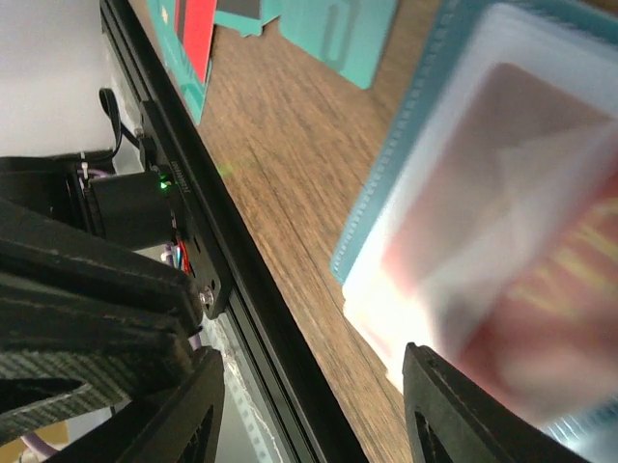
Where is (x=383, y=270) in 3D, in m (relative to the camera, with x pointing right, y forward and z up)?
(0.024, 0.116, -0.012)

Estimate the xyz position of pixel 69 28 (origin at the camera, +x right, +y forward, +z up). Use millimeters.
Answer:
(-290, 454, 248)

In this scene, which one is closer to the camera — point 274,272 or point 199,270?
point 274,272

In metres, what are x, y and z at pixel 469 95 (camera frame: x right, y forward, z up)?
(0.036, 0.083, 0.030)

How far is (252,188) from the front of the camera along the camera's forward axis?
207 mm

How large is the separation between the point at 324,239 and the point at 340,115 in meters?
0.052

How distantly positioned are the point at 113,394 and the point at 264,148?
5.51 inches

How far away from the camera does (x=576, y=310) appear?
0.073 m

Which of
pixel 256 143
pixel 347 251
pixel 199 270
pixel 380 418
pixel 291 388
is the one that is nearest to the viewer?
pixel 347 251

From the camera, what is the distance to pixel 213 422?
0.302 ft

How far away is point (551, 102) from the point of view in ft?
0.228

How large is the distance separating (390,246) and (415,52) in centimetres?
5.4

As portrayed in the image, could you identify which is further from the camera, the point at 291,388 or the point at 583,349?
the point at 291,388

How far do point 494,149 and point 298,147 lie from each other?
9.2 centimetres

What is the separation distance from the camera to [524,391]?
0.086 meters

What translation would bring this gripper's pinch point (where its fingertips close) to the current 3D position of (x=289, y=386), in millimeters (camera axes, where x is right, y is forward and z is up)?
(-12, 130, -58)

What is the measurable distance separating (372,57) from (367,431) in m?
0.152

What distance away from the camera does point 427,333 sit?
0.348ft

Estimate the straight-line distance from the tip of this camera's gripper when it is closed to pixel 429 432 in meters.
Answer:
0.030

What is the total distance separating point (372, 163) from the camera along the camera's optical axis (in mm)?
124

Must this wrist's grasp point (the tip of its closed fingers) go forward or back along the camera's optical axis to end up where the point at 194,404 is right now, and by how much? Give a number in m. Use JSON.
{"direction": "back", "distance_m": 0.017}

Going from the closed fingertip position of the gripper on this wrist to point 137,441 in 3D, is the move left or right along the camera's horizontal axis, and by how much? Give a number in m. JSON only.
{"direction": "left", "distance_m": 0.027}

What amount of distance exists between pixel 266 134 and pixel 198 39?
0.278ft

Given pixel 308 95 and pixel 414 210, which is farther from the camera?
pixel 308 95

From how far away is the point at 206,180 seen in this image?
0.280 metres

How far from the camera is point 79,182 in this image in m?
0.277

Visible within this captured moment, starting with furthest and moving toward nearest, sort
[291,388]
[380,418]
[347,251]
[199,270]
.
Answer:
[199,270] > [291,388] > [380,418] > [347,251]
